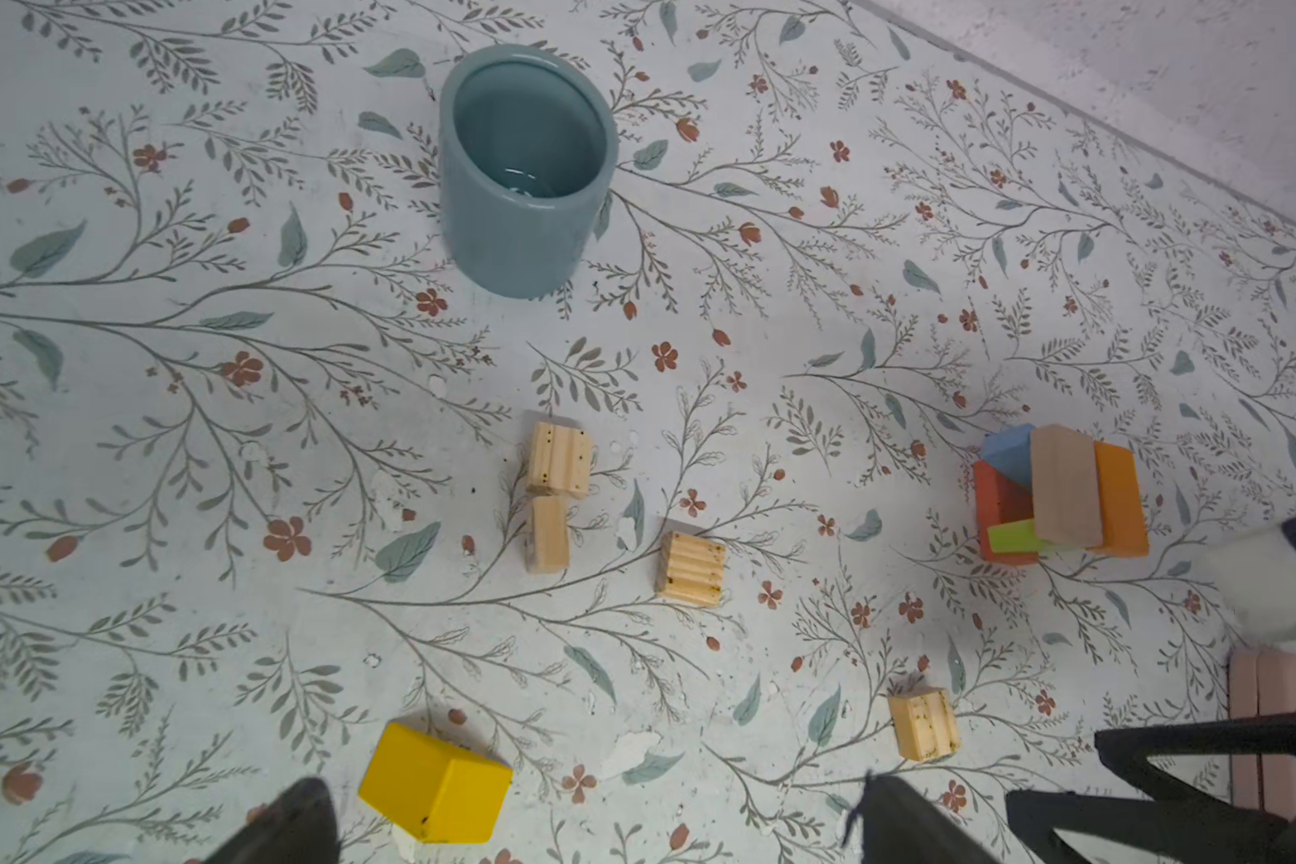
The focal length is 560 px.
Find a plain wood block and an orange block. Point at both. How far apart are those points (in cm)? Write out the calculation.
Plain wood block: pixel (1068, 519), depth ~ 29.4 cm
Orange block: pixel (1118, 467), depth ~ 31.5 cm
Gap in the image plane ~ 5.3 cm
Depth gap = 31.5 - 29.4 = 2.1 cm
Straight-line distance = sqrt(gap in the image plane**2 + depth gap**2) = sqrt(5.3**2 + 2.1**2) = 5.7 cm
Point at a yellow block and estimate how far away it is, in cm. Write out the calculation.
Position in the image: (439, 789)
Edge pixels: (368, 766), (497, 816)
Span in pixels = sqrt((497 - 368)**2 + (816 - 766)**2) = 138 px
Physical span ~ 5.6 cm
Depth = focal length * physical span / span in pixels = 560 * 5.6 / 138 = 22.7 cm
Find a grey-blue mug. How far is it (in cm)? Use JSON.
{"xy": [527, 118], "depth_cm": 26.8}
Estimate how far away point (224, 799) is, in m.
0.218
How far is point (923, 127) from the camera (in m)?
0.423
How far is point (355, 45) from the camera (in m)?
0.304
